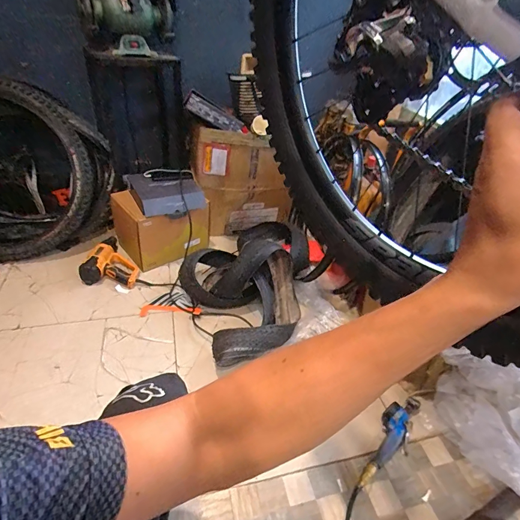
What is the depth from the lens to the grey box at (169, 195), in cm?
139.0
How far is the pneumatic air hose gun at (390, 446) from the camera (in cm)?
92.8
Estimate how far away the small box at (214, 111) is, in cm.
131.1
